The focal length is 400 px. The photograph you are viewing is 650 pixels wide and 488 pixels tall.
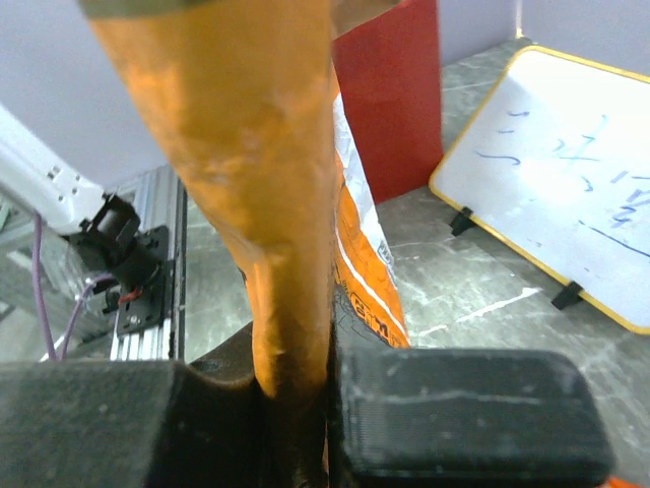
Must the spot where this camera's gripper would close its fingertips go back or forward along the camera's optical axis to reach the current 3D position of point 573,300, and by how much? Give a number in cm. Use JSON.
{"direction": "forward", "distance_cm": 24.2}

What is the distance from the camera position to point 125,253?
22.01 inches

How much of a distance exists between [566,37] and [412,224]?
0.453m

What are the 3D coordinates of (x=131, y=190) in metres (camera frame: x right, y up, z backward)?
(-0.405, 0.102, -0.800)

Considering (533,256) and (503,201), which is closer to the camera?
(533,256)

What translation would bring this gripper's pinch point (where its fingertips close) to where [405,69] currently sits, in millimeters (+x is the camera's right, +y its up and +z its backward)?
(80, 198, -271)

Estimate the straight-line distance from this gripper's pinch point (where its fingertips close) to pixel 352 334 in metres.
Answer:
0.058

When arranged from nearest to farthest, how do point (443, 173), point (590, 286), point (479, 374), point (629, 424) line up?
point (479, 374) < point (629, 424) < point (590, 286) < point (443, 173)

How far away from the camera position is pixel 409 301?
47.2 centimetres

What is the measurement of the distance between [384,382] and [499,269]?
1.553 feet

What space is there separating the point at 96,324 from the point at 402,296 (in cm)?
105.5

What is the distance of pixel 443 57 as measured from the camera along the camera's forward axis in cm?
79.7

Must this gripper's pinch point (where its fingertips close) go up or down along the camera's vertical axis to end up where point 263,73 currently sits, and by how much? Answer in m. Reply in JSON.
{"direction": "up", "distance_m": 0.037}

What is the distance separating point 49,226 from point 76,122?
1.055ft

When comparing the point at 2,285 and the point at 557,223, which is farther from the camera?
the point at 2,285

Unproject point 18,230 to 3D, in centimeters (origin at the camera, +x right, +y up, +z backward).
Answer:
(-65.2, 2.3, -82.0)

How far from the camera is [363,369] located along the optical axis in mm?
35

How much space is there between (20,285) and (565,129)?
3.598ft

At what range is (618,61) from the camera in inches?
23.02

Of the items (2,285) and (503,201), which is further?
(2,285)

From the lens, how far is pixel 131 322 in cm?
55.9

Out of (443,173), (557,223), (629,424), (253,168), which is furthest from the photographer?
(443,173)

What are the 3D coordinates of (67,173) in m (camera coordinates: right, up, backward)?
(-0.324, 0.083, -0.483)

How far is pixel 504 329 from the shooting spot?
0.420 meters

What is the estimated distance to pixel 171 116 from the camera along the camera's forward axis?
50 millimetres

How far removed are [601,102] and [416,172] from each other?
0.220m

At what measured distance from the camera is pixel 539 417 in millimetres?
31
